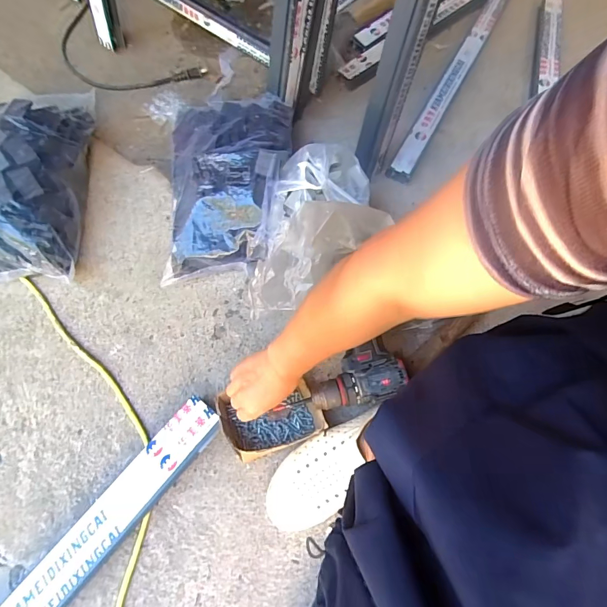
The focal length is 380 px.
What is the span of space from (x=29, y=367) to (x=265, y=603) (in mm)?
513

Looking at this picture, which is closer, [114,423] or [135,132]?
[114,423]

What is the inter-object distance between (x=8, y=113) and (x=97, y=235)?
0.816ft

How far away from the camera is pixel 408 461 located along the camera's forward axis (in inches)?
8.03

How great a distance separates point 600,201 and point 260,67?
911mm

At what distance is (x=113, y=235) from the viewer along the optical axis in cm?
73.4

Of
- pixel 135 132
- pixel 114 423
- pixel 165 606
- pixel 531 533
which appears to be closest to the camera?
pixel 531 533

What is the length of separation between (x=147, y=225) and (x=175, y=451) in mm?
424

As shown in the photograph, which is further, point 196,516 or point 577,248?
point 196,516

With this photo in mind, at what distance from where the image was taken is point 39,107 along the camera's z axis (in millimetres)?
726

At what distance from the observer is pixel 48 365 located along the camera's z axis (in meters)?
0.63

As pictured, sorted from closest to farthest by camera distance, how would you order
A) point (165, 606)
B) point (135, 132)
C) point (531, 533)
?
point (531, 533) < point (165, 606) < point (135, 132)

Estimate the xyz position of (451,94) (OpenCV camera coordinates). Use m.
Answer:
(0.317, -0.447, 0.824)

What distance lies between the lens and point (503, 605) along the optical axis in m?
0.15

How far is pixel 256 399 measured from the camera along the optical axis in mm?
497

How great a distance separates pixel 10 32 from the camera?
0.97 meters

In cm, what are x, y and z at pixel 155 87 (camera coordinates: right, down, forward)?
(-33.7, -49.2, 87.7)

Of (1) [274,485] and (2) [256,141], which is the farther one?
(2) [256,141]

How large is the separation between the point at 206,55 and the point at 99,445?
88.8cm

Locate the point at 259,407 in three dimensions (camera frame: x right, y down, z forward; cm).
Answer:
(-5.7, 13.4, 49.8)

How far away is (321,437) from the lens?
0.54 m

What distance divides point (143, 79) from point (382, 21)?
581mm

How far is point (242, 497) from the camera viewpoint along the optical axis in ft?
1.84
